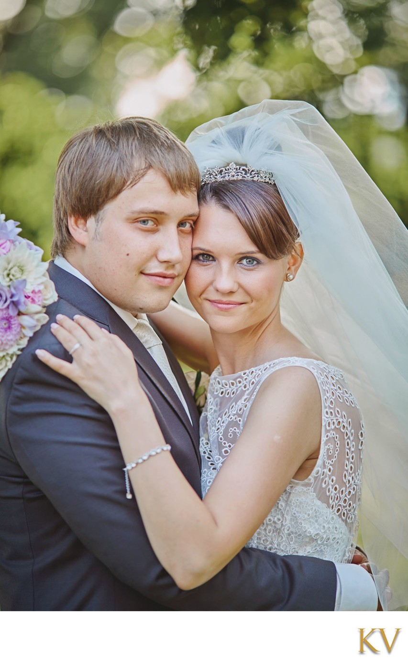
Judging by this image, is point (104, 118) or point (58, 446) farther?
point (104, 118)

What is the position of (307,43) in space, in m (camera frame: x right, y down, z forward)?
(1.08, -3.05, 6.44)

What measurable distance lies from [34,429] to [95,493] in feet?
0.99

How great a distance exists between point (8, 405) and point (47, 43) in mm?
6047

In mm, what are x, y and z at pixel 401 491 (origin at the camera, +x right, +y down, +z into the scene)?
(920, 728, 2887)

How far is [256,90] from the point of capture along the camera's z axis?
648 cm

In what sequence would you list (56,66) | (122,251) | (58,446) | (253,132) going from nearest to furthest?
(58,446) < (122,251) < (253,132) < (56,66)

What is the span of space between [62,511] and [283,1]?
6224 mm

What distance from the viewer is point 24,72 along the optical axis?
679cm

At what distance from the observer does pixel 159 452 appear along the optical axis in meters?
2.06

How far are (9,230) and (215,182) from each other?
1.05 m

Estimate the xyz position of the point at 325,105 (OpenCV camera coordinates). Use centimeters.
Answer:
(128, -242, 650)

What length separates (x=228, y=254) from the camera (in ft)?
9.05

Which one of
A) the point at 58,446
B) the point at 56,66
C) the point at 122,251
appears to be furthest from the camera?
the point at 56,66

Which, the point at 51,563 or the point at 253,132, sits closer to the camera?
the point at 51,563

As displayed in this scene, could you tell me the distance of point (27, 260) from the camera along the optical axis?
2135 millimetres

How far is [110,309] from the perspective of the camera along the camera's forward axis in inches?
99.1

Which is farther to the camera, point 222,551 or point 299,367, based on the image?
point 299,367

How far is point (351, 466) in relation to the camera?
9.04ft

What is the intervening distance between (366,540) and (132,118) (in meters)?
2.21

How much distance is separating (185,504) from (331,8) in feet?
19.7

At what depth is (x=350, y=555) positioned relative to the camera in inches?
113

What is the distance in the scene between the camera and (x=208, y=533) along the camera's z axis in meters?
2.06
